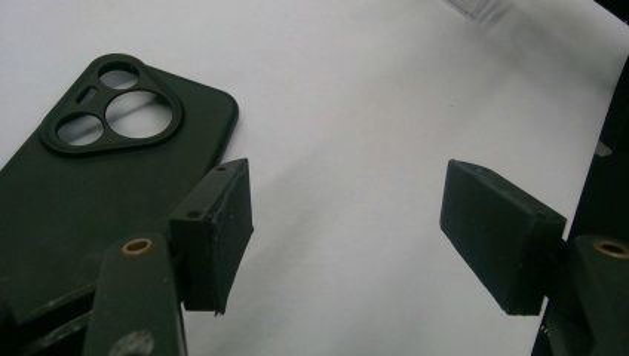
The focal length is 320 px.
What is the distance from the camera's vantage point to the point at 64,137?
144 millimetres

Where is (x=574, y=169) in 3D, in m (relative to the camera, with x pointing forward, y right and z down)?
(0.250, 0.204, -0.007)

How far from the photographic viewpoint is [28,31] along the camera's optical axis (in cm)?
17.2

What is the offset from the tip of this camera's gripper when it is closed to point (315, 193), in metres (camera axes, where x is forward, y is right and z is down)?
(0.063, -0.010, 0.006)

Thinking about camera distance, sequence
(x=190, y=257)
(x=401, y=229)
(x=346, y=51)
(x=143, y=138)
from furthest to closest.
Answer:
(x=346, y=51) → (x=401, y=229) → (x=143, y=138) → (x=190, y=257)

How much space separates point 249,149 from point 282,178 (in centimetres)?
2.4

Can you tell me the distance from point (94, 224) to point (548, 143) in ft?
1.01

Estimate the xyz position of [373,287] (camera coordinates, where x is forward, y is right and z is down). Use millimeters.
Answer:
(160, 29, 54)

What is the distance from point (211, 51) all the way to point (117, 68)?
0.06m

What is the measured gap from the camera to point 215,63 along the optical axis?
0.20 meters

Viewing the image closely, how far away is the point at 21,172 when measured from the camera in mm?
130

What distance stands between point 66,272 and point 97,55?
12.1 centimetres

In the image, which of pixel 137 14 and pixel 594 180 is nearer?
pixel 137 14

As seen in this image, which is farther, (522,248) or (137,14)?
(137,14)

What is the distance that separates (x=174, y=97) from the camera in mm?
163

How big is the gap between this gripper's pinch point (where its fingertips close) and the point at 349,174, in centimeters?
7.6

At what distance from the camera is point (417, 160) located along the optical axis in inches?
8.15

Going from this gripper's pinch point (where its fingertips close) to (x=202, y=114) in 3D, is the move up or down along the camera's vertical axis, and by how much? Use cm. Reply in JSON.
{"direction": "up", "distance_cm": 3.4}

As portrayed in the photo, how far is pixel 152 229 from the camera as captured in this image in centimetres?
13.3

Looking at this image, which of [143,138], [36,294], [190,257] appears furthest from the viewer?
[143,138]

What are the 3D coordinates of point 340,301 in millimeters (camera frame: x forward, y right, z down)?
(152, 12, 58)

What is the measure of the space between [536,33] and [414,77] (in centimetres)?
19.6

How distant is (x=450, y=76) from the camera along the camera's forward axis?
259mm

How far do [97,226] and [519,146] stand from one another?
273 millimetres

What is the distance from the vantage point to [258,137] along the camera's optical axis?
18.1cm

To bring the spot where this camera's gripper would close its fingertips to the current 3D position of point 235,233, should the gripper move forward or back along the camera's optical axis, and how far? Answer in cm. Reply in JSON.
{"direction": "back", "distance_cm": 2.4}

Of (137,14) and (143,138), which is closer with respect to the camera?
(143,138)
